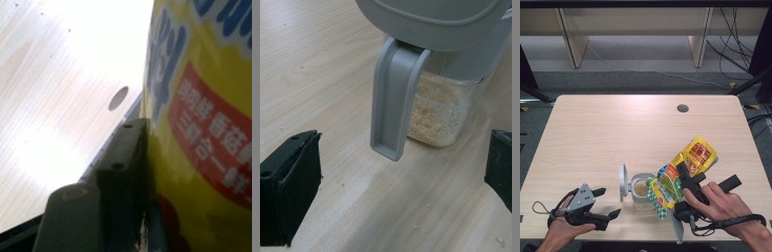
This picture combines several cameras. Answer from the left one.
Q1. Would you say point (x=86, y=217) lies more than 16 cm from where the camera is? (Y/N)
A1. N

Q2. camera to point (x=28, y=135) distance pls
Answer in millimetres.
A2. 367

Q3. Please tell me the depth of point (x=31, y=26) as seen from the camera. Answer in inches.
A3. 10.1

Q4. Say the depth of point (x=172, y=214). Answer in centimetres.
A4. 7.1

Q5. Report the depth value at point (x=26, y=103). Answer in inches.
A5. 12.7

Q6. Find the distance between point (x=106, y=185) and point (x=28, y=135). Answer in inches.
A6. 12.0

